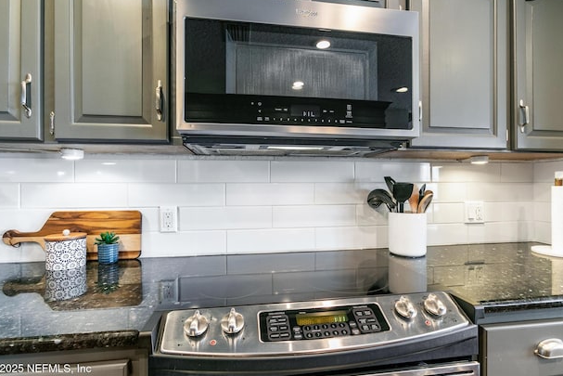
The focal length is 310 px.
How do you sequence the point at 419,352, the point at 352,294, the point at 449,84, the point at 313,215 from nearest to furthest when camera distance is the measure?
the point at 419,352
the point at 352,294
the point at 449,84
the point at 313,215

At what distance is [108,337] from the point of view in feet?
2.19

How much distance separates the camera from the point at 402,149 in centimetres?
117

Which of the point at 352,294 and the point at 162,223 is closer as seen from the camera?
the point at 352,294

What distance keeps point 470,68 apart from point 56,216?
5.66 ft

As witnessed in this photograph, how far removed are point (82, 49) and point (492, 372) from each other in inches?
58.8

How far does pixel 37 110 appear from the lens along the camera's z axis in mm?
969

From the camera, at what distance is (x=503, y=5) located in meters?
1.18

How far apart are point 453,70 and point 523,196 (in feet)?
2.96

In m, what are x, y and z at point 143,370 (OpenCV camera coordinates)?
(-0.31, 0.40, 0.69)

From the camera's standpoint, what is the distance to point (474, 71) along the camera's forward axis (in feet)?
3.81

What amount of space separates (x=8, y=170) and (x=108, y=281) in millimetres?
677

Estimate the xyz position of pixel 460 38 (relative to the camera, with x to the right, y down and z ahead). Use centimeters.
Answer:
(67, -56, 115)

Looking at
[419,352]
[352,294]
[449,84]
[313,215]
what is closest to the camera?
[419,352]

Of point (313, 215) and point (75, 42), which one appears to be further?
point (313, 215)

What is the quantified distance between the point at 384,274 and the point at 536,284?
0.45 meters

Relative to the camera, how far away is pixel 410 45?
1.02 m

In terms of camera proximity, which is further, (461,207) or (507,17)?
(461,207)

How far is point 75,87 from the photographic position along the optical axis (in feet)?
3.21

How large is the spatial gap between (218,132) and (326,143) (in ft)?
1.20

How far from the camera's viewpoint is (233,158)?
1.38m

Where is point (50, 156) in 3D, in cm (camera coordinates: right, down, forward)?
(-94, -13, 128)

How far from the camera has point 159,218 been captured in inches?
52.8
